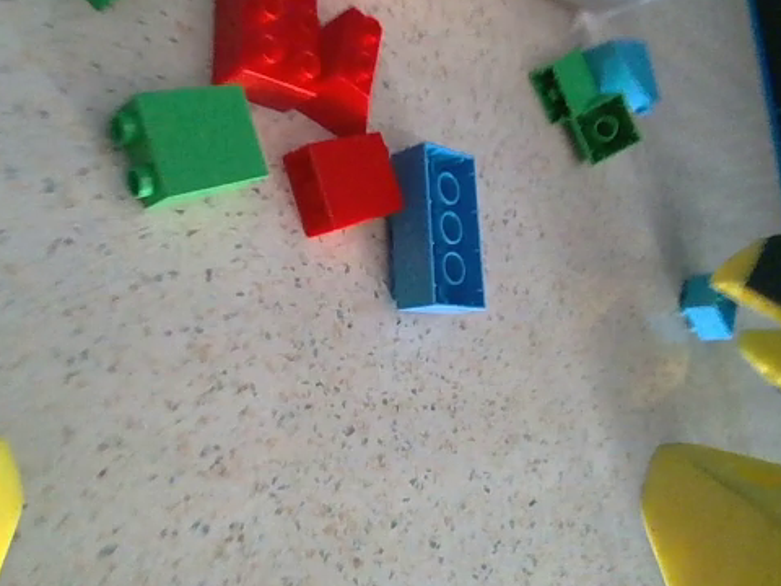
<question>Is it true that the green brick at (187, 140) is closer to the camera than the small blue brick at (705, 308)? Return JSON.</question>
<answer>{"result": "yes"}</answer>
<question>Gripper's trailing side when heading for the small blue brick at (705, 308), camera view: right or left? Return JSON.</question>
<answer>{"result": "left"}</answer>
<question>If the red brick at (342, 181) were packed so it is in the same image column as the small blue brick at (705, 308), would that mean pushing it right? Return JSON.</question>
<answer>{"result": "yes"}</answer>
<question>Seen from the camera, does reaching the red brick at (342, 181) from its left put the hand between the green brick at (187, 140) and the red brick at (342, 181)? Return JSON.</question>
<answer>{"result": "yes"}</answer>
